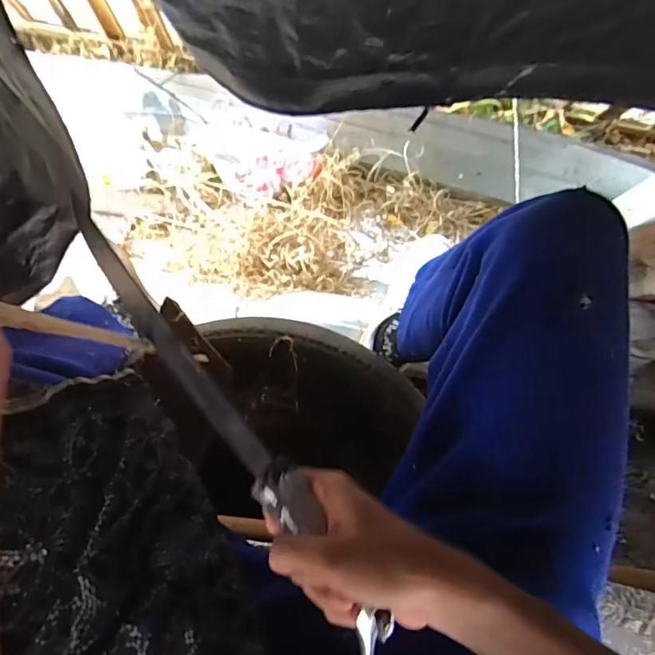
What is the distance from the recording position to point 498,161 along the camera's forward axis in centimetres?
101.6

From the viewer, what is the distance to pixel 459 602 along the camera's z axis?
255 millimetres

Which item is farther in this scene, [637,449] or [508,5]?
[637,449]

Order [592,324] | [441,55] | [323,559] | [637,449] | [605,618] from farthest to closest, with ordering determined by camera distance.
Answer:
[637,449]
[441,55]
[605,618]
[592,324]
[323,559]

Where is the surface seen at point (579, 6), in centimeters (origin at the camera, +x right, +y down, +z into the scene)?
(21.2, -27.3, 48.7)

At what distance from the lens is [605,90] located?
573 millimetres

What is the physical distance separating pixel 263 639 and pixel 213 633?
3.6cm

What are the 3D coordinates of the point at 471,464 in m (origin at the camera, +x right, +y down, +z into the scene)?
(0.110, 0.111, 0.385)

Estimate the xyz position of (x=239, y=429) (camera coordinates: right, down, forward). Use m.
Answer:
(-0.062, 0.072, 0.319)

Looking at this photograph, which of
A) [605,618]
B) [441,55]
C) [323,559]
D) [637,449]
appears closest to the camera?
[323,559]

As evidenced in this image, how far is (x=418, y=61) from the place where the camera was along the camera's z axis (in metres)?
0.511

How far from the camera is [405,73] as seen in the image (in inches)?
20.61

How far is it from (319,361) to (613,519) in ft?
1.205

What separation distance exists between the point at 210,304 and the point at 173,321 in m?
0.337

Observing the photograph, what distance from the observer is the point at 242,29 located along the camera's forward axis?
45.6cm

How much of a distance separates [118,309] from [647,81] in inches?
28.06

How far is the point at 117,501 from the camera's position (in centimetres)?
32.6

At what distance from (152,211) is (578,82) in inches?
29.46

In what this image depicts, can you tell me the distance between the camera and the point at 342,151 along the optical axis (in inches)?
39.69

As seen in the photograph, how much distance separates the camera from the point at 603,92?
576 mm

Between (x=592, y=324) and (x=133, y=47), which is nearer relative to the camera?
(x=592, y=324)

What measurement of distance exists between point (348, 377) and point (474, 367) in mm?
258

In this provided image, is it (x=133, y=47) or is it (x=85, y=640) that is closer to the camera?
(x=85, y=640)
